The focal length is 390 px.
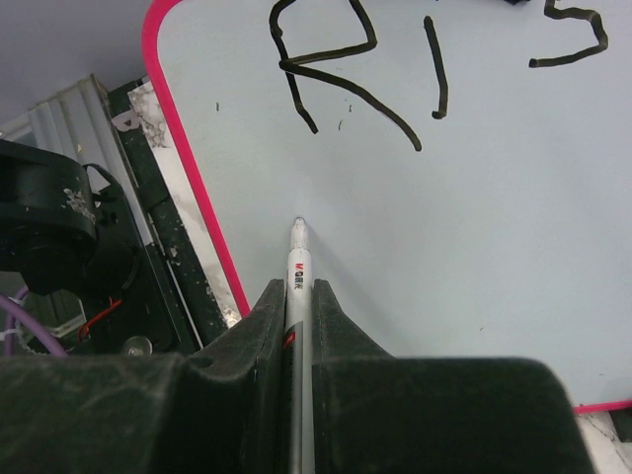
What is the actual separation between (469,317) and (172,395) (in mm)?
205

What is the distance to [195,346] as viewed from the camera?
33.6 cm

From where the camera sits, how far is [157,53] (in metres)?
0.151

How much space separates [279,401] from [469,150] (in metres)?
0.132

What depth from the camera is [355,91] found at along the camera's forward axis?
15.8 centimetres

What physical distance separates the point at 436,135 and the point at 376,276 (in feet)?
0.249

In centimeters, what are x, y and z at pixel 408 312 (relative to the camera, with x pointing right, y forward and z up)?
(4.9, 21.4, -4.0)

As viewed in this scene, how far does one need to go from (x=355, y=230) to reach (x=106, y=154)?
1.261 feet

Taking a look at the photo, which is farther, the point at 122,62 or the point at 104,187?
the point at 122,62

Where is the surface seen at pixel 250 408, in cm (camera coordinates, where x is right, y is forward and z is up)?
(-1.1, 6.5, -2.8)

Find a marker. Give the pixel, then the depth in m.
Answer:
(299, 267), 0.149 m

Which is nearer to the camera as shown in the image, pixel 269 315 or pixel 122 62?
pixel 269 315

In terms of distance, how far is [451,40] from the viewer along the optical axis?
0.149 meters

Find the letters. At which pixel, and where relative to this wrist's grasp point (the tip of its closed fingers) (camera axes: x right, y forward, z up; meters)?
(436,69), offset (0.053, 0.005, 0.087)

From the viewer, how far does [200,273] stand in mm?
372

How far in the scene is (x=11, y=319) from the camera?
36.8 centimetres

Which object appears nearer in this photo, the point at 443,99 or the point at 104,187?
the point at 443,99

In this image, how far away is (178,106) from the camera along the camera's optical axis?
6.32 inches

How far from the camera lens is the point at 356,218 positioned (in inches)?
7.34
